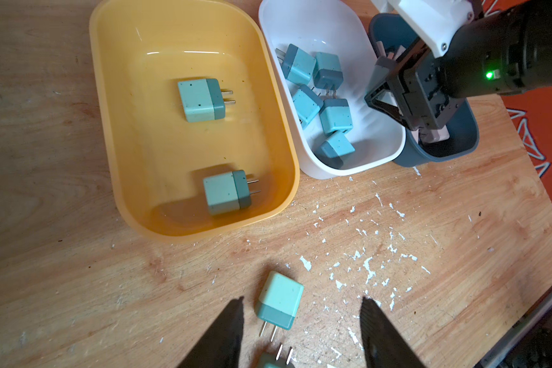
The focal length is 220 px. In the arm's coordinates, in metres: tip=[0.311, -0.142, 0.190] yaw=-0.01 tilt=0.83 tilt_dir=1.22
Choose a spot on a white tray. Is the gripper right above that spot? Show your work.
White tray: at (316, 24)
Where the gripper would land: (249, 277)
Gap right in the picture ≈ 0.075 m
Gap up in the picture ≈ 0.340 m
Picture right, in the arm's axes = (cos(yaw), sin(yaw)) = (cos(-0.01), sin(-0.01)) = (1.000, -0.010)
Picture up, in the arm's axes = (-sin(yaw), cos(yaw)) = (0.010, 1.000)
Move = gap right × picture right + gap up × picture up = 0.075 × (1.000, -0.010) + 0.340 × (0.010, 1.000) = (0.078, 0.339) m
Target = tip + move = (0.311, -0.142) + (0.078, 0.339) = (0.389, 0.197) m
Distance to move = √(0.078² + 0.339²) = 0.348 m
Lined up (within 0.02 m)? 0.348 ≥ 0.02, so no
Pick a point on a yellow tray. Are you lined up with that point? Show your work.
Yellow tray: at (159, 43)
Where the gripper would land: (249, 277)
Gap right in the picture ≈ -0.128 m
Gap up in the picture ≈ 0.259 m
Picture right, in the arm's axes = (cos(yaw), sin(yaw)) = (cos(-0.01), sin(-0.01)) = (1.000, -0.010)
Picture up, in the arm's axes = (-sin(yaw), cos(yaw)) = (0.010, 1.000)
Move = gap right × picture right + gap up × picture up = -0.128 × (1.000, -0.010) + 0.259 × (0.010, 1.000) = (-0.125, 0.260) m
Target = tip + move = (0.311, -0.142) + (-0.125, 0.260) = (0.186, 0.118) m
Distance to move = √((-0.125)² + 0.260²) = 0.288 m
Lined up (within 0.02 m)? 0.288 ≥ 0.02, so no
